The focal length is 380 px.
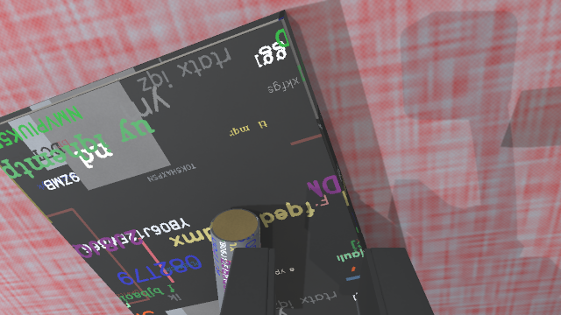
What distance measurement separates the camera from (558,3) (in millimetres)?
134

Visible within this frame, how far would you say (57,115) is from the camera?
5.83 inches

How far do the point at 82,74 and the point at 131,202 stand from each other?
0.189ft

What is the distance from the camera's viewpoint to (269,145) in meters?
0.152

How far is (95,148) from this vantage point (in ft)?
0.510

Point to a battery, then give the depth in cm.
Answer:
(229,237), 15.4 cm

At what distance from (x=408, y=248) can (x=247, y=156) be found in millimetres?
105

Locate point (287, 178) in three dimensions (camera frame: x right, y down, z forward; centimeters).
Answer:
(0.3, 0.9, 16.0)

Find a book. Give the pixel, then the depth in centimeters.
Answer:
(190, 167), 15.9 centimeters

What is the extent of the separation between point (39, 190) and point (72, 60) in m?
0.060

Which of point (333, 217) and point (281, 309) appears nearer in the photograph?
point (333, 217)

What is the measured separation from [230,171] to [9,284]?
17.3 cm

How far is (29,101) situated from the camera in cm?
16.2

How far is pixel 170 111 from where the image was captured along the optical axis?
14.5cm

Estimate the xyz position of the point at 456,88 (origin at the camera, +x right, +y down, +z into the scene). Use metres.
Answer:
(0.070, -0.027, 0.153)

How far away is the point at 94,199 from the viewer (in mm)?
170

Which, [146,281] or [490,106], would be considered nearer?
[490,106]

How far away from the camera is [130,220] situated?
17.7 cm
